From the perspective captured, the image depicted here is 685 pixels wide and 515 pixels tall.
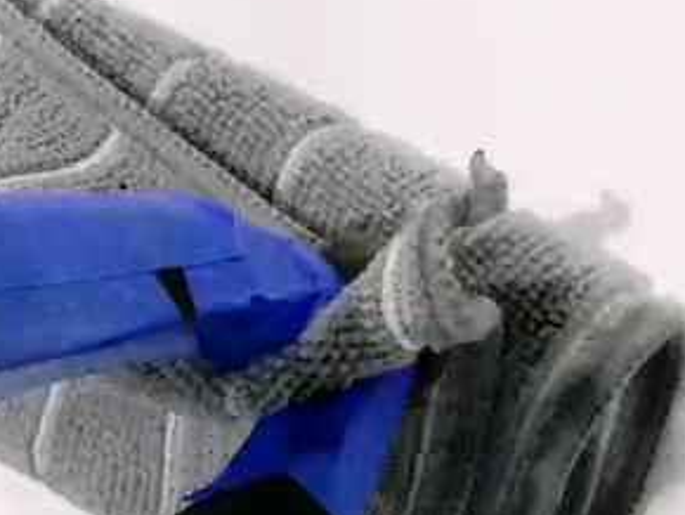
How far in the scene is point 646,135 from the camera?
15.4cm

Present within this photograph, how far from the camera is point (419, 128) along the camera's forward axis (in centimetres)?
17.4

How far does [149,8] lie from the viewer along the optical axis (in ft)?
0.634

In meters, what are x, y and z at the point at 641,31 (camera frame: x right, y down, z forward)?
(0.043, -0.033, 0.150)

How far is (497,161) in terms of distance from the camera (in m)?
0.168

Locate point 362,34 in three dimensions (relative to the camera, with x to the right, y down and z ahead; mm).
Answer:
(3, -36, 173)

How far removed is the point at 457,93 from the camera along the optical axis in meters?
0.168

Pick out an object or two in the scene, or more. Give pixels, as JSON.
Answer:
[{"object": "towel", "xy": [79, 60]}]

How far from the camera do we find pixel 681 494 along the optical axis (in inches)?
6.78

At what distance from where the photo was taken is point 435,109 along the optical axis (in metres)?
0.171

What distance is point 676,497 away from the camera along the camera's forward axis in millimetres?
173
